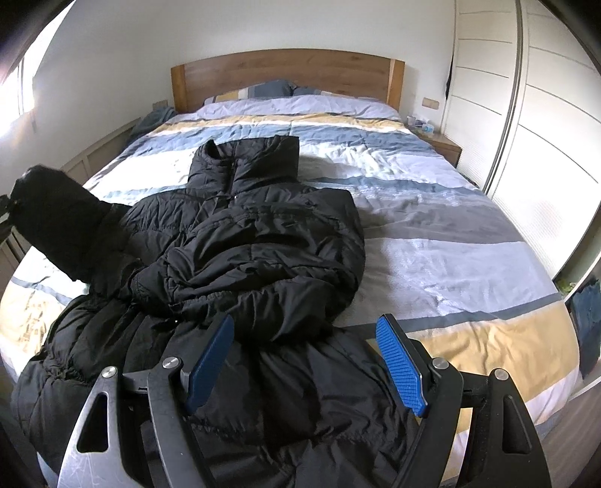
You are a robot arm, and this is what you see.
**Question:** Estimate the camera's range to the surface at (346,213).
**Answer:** It's about 37 cm away.

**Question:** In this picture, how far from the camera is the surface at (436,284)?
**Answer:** I'd estimate 33 cm.

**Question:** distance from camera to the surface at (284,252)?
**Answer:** It's roughly 27 cm from the lens.

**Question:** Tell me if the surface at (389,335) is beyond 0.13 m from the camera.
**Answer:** No

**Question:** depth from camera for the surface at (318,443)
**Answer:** Its depth is about 17 cm.

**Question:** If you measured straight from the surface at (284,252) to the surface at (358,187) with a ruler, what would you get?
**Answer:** Somewhere around 34 cm.

